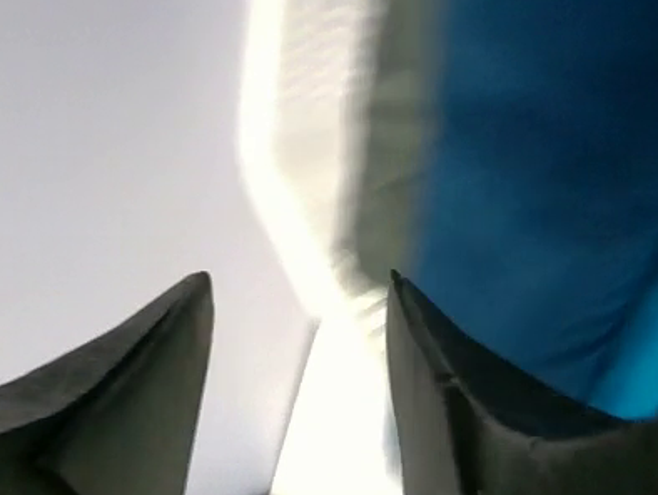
<question>Determine whether the surface at column 588, row 400 or the surface at column 333, row 388 is closer to the camera.</question>
<answer>the surface at column 588, row 400</answer>
<question>Need to know the nearer one: the surface at column 20, row 490 or the surface at column 455, row 149.</question>
<answer>the surface at column 20, row 490</answer>
<question>Is the surface at column 326, row 49 nearer the camera than the surface at column 491, row 331, or is it the reverse?</question>
<answer>the surface at column 491, row 331</answer>
<question>How far back from the lens is the surface at column 89, row 281?</question>
<answer>395 mm</answer>
<question>What's the distance between the surface at column 20, row 490 and the surface at column 89, row 281?</question>
<answer>356 mm</answer>
